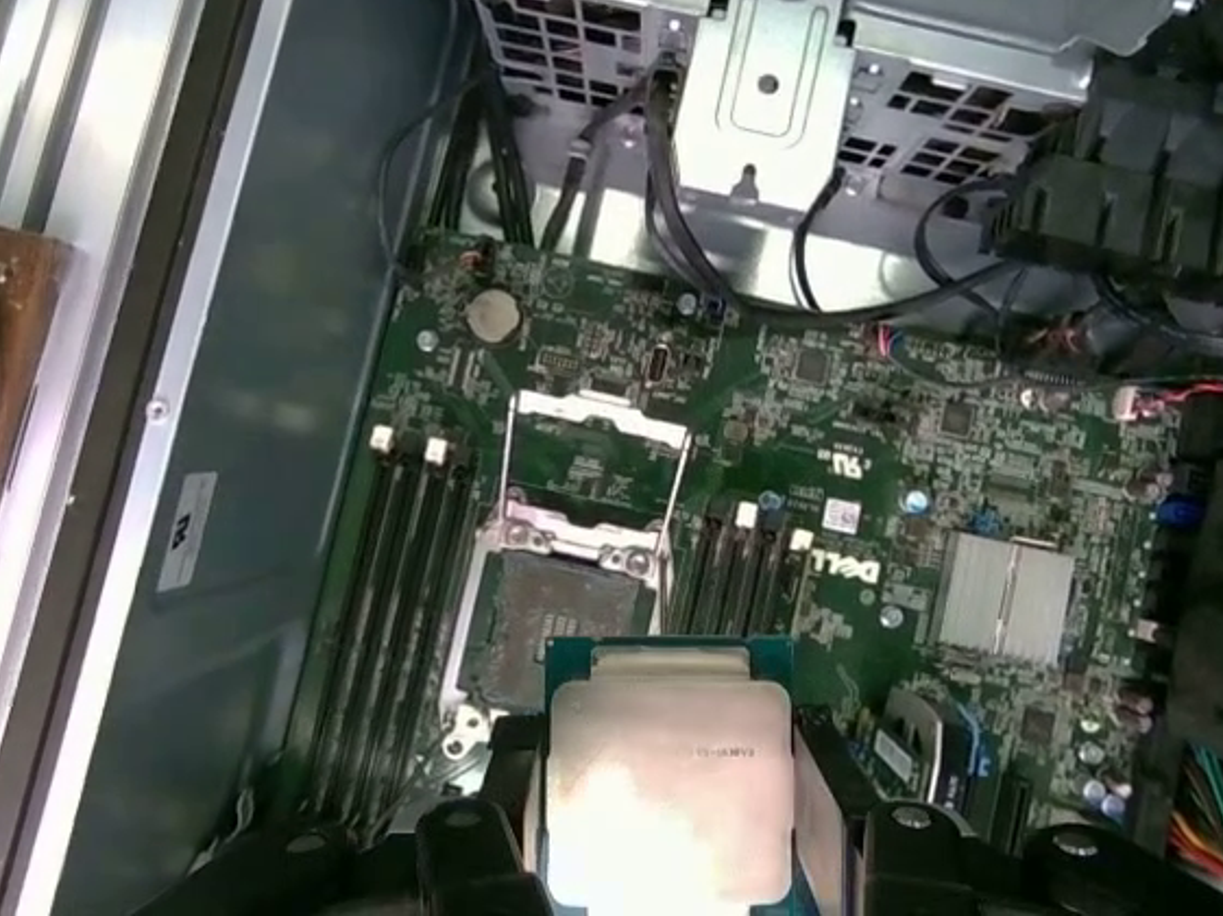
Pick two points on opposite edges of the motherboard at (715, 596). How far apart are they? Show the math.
Actual size: about 30.2 cm
Edge pixels: (341, 514), (1129, 687)
Size in the image = sqrt((1129 - 341)^2 + (687 - 514)^2) = 807 px
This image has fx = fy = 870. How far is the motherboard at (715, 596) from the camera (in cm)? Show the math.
Distance from the camera = focal length * actual size / size in the image = 870 * 30.2 / 807 = 32.6 cm
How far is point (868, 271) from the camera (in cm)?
34.8
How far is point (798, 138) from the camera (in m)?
0.255
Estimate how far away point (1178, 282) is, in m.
0.270
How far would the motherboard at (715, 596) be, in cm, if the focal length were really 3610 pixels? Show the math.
Distance from the camera = focal length * actual size / size in the image = 3610 * 30.2 / 807 = 135.1 cm
